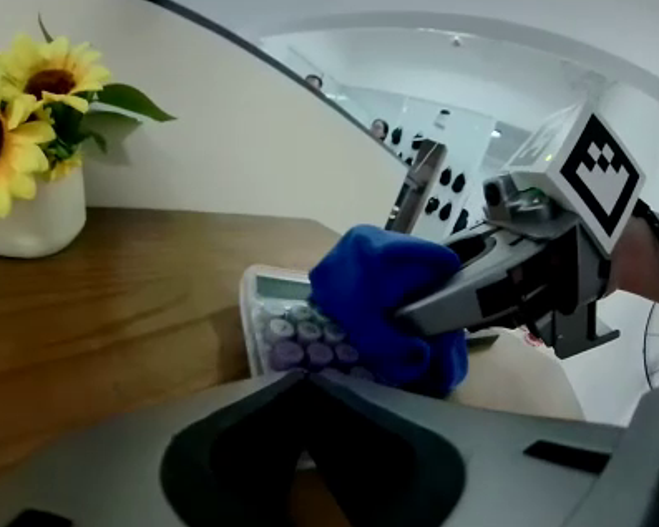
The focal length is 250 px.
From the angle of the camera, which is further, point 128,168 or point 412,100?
point 412,100

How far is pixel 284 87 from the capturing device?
36.5 cm

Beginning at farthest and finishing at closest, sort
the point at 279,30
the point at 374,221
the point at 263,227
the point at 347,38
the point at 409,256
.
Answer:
1. the point at 347,38
2. the point at 279,30
3. the point at 374,221
4. the point at 263,227
5. the point at 409,256

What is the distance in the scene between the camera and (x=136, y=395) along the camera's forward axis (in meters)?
0.098

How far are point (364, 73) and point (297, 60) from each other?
3.428ft

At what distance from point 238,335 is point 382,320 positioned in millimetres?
103

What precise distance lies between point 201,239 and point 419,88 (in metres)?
3.876

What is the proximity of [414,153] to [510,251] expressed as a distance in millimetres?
3578

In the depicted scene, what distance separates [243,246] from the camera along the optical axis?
31.2 cm

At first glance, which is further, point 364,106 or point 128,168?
point 364,106

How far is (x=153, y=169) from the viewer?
10.59 inches

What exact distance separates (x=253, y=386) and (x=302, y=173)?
0.485 meters

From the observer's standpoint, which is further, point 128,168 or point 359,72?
point 359,72

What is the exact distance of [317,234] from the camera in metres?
0.504

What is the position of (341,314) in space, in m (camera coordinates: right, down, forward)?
(0.008, 0.035, 0.172)

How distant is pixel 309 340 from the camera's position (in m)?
0.148

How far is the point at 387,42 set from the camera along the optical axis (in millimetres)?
2818

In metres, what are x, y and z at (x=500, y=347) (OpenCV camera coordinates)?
(0.264, 0.129, 0.344)

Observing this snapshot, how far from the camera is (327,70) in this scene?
3276 mm

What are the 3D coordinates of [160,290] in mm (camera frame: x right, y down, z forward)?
(-134, 23, 172)

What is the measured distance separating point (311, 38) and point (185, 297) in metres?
4.026

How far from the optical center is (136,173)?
0.829 ft

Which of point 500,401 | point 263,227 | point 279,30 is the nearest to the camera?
point 500,401
